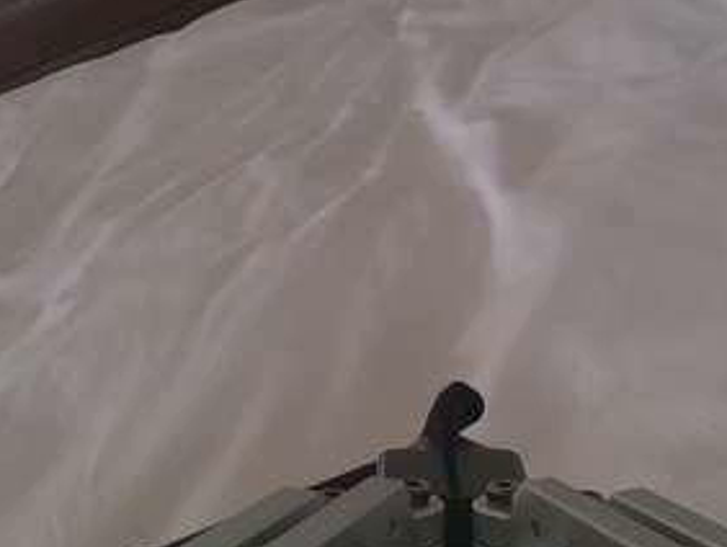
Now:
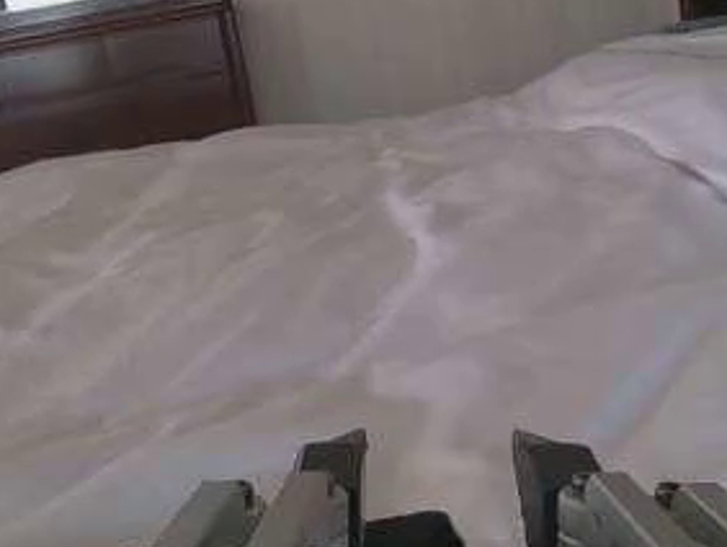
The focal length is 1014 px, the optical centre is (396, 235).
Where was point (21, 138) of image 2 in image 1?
[1, 45]
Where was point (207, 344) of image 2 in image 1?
[187, 488]
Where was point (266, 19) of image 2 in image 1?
out of view
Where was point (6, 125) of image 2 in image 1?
out of view
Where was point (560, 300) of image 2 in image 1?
out of view
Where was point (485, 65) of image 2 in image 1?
out of view
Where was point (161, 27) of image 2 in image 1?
out of view
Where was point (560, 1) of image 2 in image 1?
out of view
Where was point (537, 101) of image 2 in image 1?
out of view
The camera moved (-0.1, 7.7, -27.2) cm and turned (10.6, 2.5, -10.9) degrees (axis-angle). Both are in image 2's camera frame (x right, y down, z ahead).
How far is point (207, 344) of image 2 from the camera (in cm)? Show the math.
Same point in image 1: (187, 488)
Lens distortion: small
Corrected for the turn = (187, 488) rotated by (-10.6, -2.5, 10.9) degrees = (59, 649)
Shift in y = 649 - 344 = 305 px
Pixels from centre = 649 - 235 = 414 px
Depth = (focal length * move down - pixels from centre * move ahead) / shift = (1014 * 7.7 - 414 * (-27.2)) / 305 = (7807.8 - (-11260.8)) / 305 = 19068.6 / 305 = 62.5 cm
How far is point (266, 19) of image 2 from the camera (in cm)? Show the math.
Same point in image 1: out of view, so can't triangulate
Depth: about 350.6 cm
